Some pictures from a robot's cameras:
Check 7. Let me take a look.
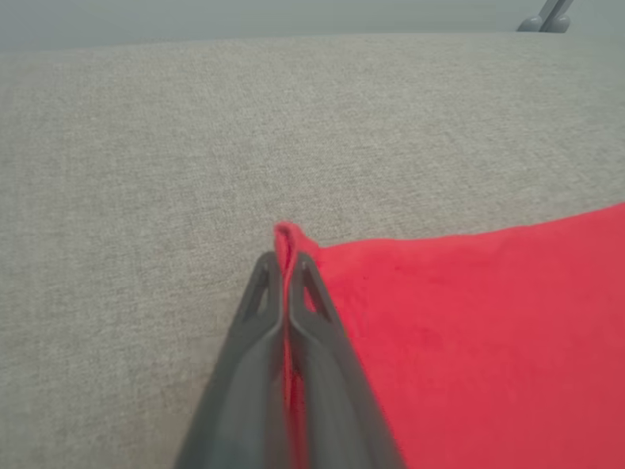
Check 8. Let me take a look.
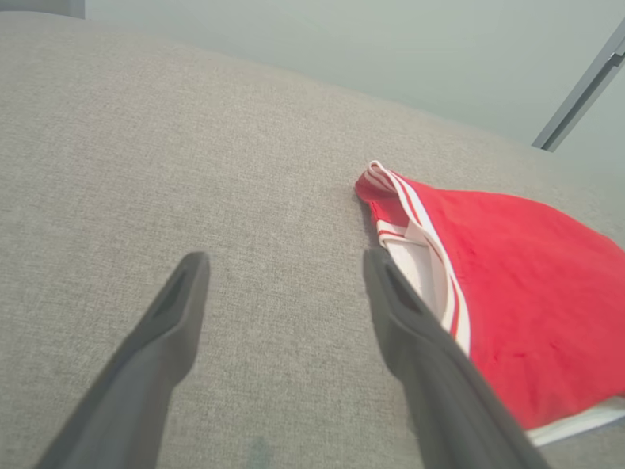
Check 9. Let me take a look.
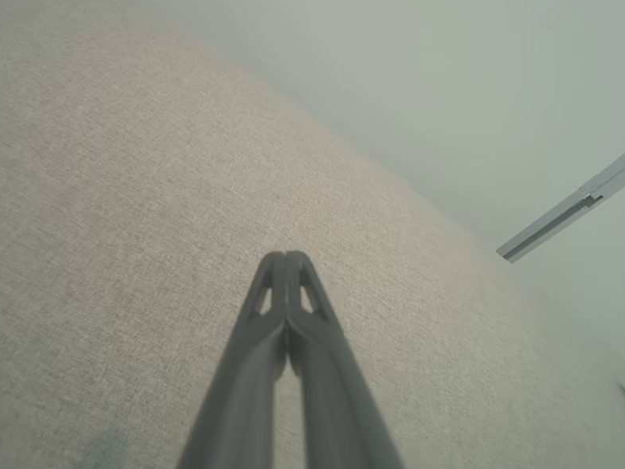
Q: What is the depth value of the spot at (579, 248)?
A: Approx. 0.907 meters
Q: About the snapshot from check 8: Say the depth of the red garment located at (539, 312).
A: Approx. 0.238 meters
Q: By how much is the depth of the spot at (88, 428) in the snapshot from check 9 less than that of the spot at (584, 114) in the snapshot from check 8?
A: 0.671 meters
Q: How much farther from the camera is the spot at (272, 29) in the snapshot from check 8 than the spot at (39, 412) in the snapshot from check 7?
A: 0.576 meters
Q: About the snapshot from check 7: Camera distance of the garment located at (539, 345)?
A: Approx. 0.133 meters
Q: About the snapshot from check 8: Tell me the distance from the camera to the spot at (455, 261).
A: Approx. 0.237 meters
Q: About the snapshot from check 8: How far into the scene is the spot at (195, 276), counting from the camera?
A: Approx. 0.092 meters
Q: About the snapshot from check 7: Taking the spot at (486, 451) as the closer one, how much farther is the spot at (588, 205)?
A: Approx. 0.079 meters
